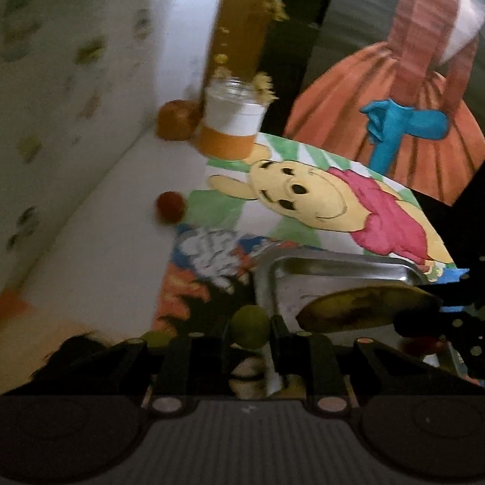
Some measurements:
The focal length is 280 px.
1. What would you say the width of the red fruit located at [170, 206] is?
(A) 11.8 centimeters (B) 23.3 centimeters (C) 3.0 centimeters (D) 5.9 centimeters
C
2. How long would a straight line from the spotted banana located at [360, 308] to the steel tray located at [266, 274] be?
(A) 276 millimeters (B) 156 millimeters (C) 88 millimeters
C
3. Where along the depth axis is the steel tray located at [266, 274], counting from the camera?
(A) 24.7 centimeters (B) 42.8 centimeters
A
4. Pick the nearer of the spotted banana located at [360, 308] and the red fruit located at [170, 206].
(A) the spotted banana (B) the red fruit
A
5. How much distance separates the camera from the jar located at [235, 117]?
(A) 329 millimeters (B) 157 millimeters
A
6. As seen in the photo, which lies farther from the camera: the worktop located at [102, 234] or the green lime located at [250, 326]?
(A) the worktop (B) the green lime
A
